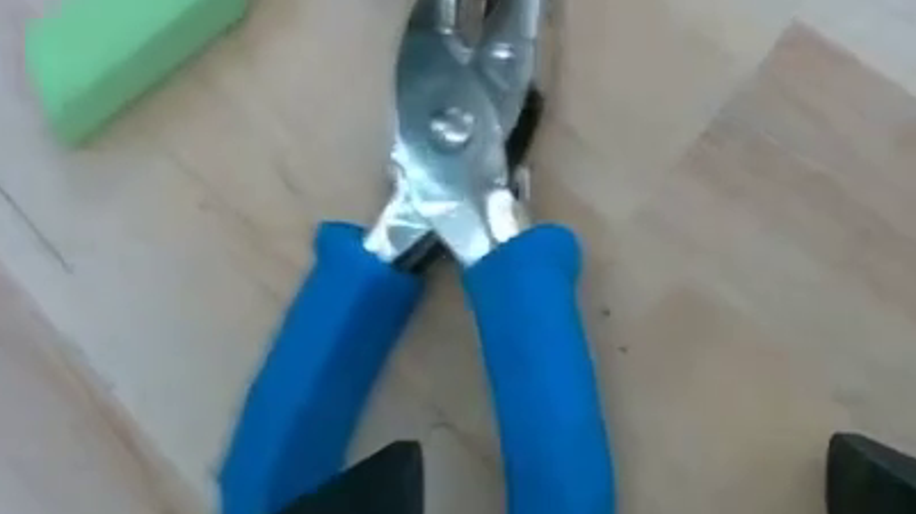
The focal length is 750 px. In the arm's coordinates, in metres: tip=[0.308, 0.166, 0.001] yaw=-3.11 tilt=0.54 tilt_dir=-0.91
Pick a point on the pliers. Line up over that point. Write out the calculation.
Pliers: at (469, 101)
Spot straight below the gripper: (657, 470)
Gap right in the picture ≈ -0.029 m
Gap up in the picture ≈ 0.060 m
Picture right, in the arm's axes = (cos(yaw), sin(yaw)) = (cos(-3.11), sin(-3.11)) = (-1.000, -0.032)
Picture up, in the arm's axes = (-sin(yaw), cos(yaw)) = (0.032, -1.000)
Move = gap right × picture right + gap up × picture up = -0.029 × (-1.000, -0.032) + 0.060 × (0.032, -1.000) = (0.031, -0.059) m
Goal = tip + move = (0.308, 0.166) + (0.031, -0.059) = (0.339, 0.107) m
Distance to move = √(0.031² + (-0.059)²) = 0.067 m
Lined up before moving (within 0.02 m)? 0.067 ≥ 0.02, so no
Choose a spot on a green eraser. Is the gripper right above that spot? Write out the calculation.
Green eraser: at (133, 21)
Spot straight below the gripper: (657, 470)
Gap right in the picture ≈ -0.101 m
Gap up in the picture ≈ 0.085 m
Picture right, in the arm's axes = (cos(yaw), sin(yaw)) = (cos(-3.11), sin(-3.11)) = (-1.000, -0.032)
Picture up, in the arm's axes = (-sin(yaw), cos(yaw)) = (0.032, -1.000)
Move = gap right × picture right + gap up × picture up = -0.101 × (-1.000, -0.032) + 0.085 × (0.032, -1.000) = (0.104, -0.082) m
Goal = tip + move = (0.308, 0.166) + (0.104, -0.082) = (0.412, 0.084) m
Distance to move = √(0.104² + (-0.082)²) = 0.132 m
Lined up (within 0.02 m)? 0.132 ≥ 0.02, so no
